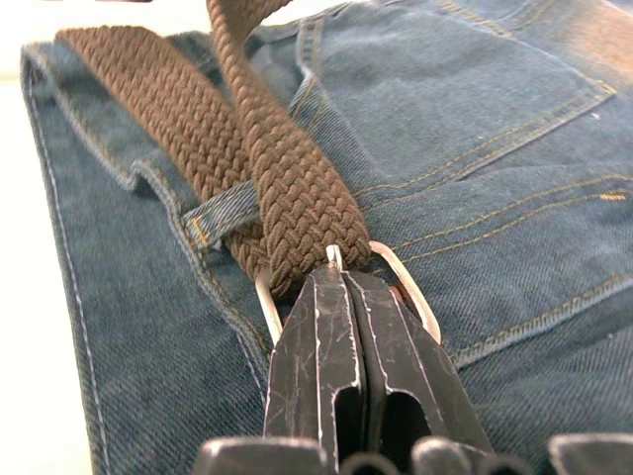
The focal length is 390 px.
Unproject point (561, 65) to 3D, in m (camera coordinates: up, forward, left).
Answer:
(0.101, 0.223, -0.141)

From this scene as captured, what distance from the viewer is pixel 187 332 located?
10.8 centimetres

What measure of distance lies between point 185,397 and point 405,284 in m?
0.065

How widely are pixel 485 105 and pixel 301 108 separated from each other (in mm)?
94

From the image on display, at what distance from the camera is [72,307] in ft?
0.381

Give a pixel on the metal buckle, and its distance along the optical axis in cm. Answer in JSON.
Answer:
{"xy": [410, 297], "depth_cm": 10.5}

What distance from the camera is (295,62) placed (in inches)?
7.92

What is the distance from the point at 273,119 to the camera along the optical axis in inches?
4.78

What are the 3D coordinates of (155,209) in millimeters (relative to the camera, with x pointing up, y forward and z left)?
(10, 132, 56)

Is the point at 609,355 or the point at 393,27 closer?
the point at 609,355

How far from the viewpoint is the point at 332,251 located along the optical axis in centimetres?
10.2

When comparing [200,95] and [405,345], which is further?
[200,95]

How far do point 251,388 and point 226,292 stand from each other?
29mm

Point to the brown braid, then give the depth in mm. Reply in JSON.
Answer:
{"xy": [288, 178], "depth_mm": 110}

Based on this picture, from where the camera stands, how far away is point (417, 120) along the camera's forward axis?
181mm

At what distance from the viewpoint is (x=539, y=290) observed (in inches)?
4.79

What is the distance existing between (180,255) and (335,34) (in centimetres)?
16.7

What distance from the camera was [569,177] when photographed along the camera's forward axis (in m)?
0.159

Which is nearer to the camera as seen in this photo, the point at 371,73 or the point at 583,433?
the point at 583,433
